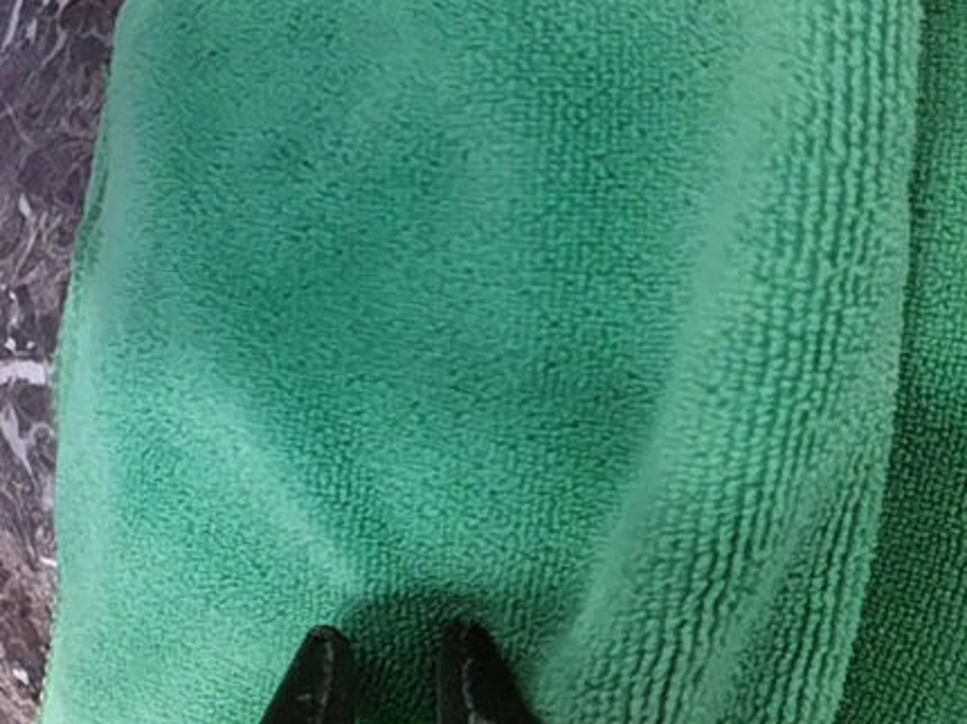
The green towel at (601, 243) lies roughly 6.0 centimeters from the fingertips.
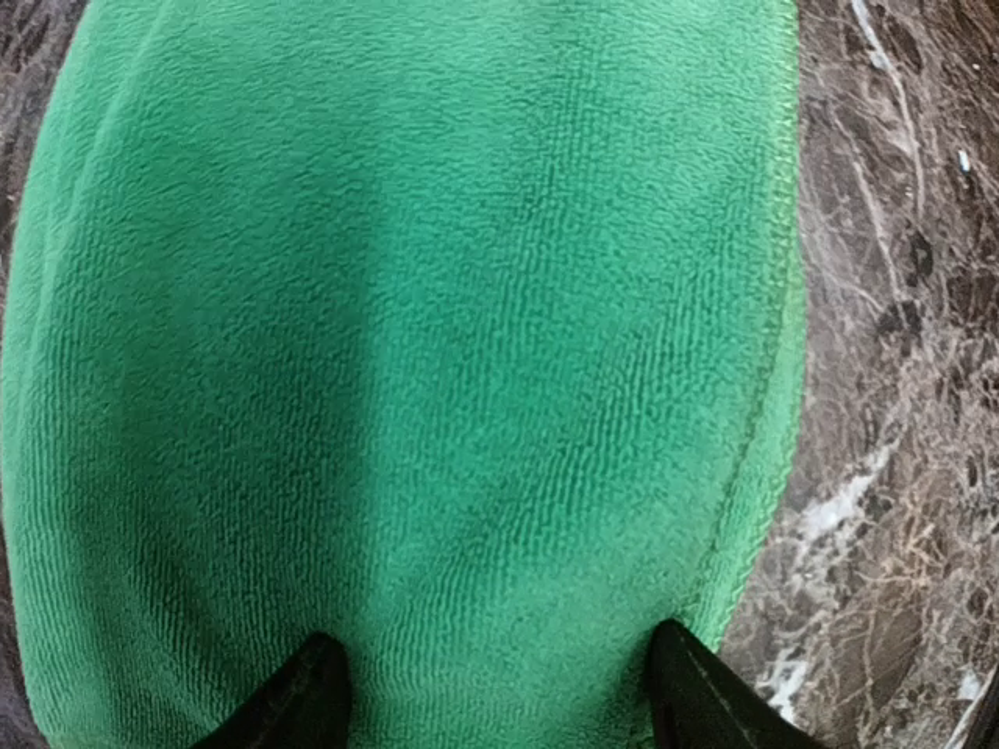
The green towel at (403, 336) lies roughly 6.3 centimeters from the fingertips.
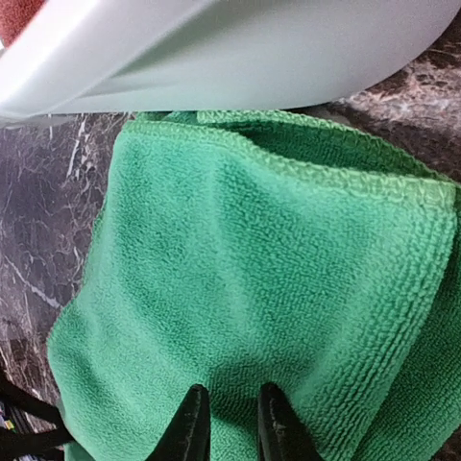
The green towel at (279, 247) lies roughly 5.0 centimeters from the fingertips.
